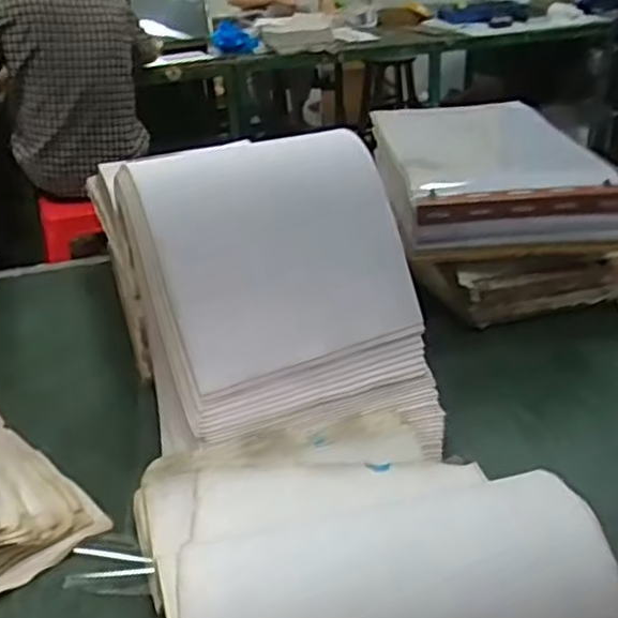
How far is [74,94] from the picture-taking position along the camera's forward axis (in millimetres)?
2110

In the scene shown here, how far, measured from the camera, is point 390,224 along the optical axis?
76.9 centimetres

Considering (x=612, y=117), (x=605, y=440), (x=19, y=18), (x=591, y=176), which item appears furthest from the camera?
(x=612, y=117)

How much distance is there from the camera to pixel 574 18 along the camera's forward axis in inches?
93.91

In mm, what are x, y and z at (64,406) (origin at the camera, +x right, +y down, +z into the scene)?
(-268, 107, 823)

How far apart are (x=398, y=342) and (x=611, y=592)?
14.20 inches

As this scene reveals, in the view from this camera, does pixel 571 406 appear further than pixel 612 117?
No

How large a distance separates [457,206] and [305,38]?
1.766 metres

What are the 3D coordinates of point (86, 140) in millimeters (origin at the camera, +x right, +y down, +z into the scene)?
(-651, -491, 2182)

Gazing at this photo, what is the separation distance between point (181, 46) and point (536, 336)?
209.6cm

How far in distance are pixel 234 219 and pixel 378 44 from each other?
1.914 meters

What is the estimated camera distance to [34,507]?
0.657 metres

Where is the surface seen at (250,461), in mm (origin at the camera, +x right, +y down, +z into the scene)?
(-52, 134, 666)

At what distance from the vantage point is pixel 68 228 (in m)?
2.133

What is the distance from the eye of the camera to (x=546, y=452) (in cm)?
77.0

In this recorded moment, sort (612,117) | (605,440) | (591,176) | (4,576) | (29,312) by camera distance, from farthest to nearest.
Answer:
(612,117), (29,312), (591,176), (605,440), (4,576)

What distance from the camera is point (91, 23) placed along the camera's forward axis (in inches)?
80.57

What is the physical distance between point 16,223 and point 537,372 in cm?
208.4

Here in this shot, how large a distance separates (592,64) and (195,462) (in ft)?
7.882

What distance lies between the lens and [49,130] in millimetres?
2149

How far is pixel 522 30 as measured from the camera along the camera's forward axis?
246.7cm

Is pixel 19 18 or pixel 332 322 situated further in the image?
pixel 19 18
